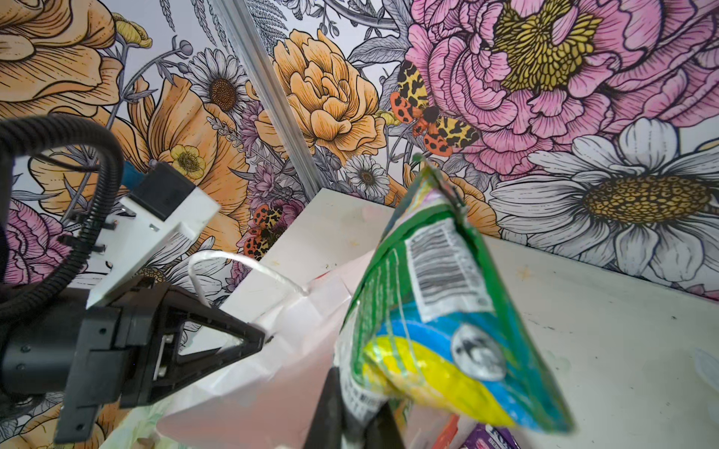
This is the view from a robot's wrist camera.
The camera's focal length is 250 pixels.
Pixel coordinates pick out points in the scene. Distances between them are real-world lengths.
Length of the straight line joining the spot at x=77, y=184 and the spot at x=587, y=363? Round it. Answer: 77 cm
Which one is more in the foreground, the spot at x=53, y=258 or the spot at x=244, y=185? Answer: the spot at x=53, y=258
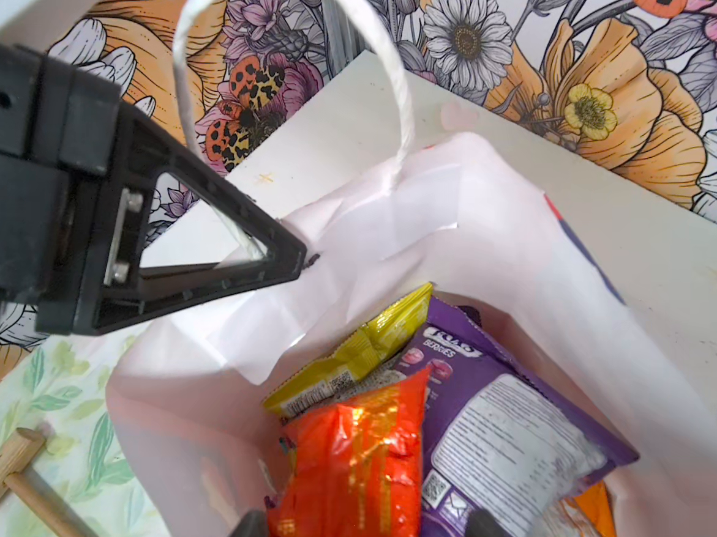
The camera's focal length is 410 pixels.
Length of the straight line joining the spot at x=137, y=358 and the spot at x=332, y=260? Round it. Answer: 9 cm
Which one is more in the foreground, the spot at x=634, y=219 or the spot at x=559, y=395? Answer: the spot at x=559, y=395
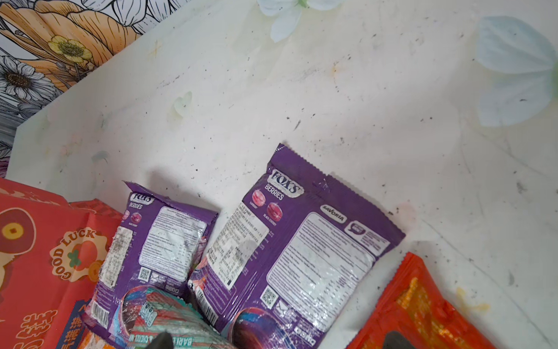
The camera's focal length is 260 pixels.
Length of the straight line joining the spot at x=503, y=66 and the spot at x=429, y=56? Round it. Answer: 5 cm
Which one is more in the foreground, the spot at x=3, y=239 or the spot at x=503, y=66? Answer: the spot at x=503, y=66
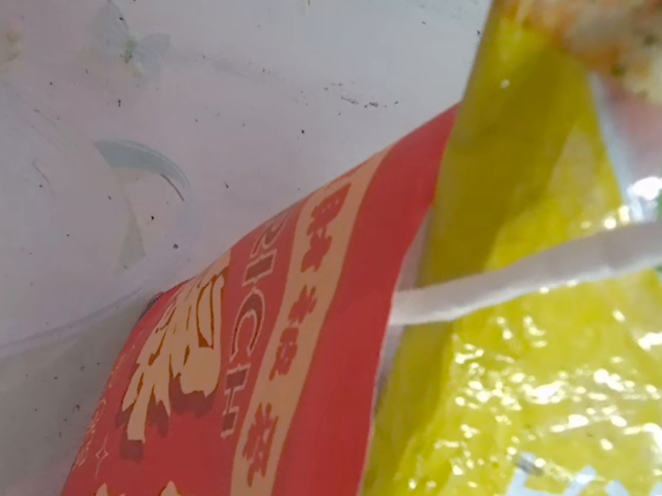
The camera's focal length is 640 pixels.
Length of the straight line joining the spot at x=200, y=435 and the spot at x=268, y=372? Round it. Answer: 3 cm
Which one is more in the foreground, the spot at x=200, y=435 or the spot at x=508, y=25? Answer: the spot at x=508, y=25
